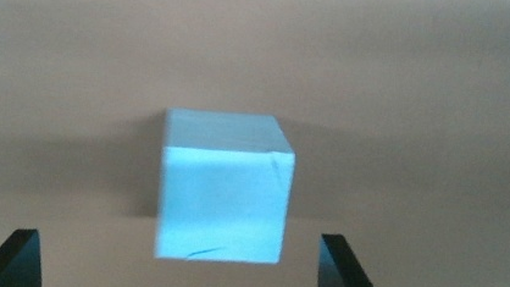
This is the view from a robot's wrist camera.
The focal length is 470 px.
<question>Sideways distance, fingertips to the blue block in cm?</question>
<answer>right: 2cm</answer>
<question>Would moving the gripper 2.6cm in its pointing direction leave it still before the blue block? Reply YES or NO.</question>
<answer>YES</answer>
